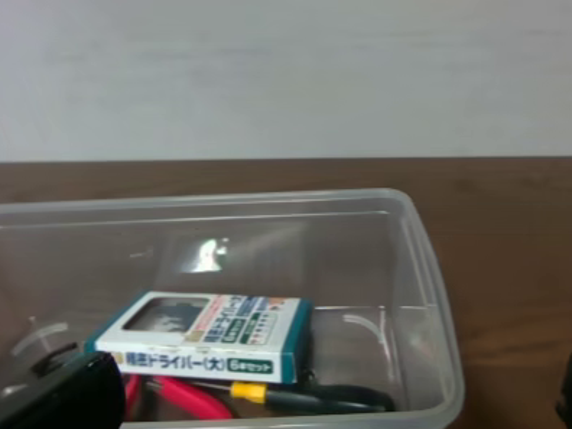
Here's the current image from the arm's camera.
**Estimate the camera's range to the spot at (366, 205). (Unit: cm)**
31.8 centimetres

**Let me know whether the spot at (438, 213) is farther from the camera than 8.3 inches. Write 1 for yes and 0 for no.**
1

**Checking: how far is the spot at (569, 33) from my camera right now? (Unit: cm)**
50.0 centimetres

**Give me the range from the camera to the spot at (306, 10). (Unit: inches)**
21.2 inches

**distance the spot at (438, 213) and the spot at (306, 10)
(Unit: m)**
0.276 metres

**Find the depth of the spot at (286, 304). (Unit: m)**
0.337 metres

